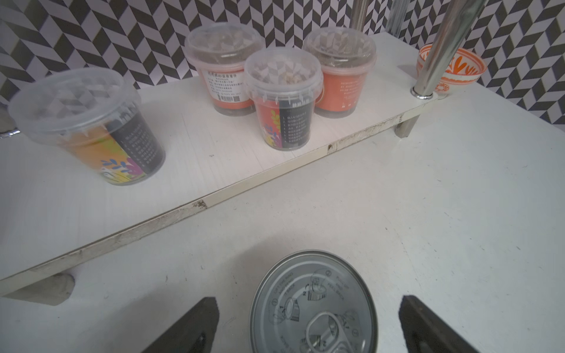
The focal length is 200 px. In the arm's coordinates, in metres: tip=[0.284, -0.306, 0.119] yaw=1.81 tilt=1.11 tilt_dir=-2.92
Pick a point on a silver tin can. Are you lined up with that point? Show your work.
Silver tin can: at (313, 293)
Where the gripper would land if lowered vertically: (296, 308)
Error right in the image ≈ 0.010 m
Error up in the image ≈ 0.007 m
Image right, in the arm's axes = (cos(yaw), sin(yaw)) = (cos(1.81), sin(1.81)) = (-0.237, 0.972)
Image up, in the arm's axes = (-sin(yaw), cos(yaw)) = (-0.972, -0.237)
Move = error right × image right + error up × image up = 0.010 × (-0.237, 0.972) + 0.007 × (-0.972, -0.237) = (-0.009, 0.008) m
Goal = tip + move = (0.284, -0.306) + (-0.009, 0.008) = (0.275, -0.298) m
Length of the move = √((-0.009)² + 0.008²) = 0.012 m
Lined up (within 0.02 m)? 0.012 < 0.02, so yes
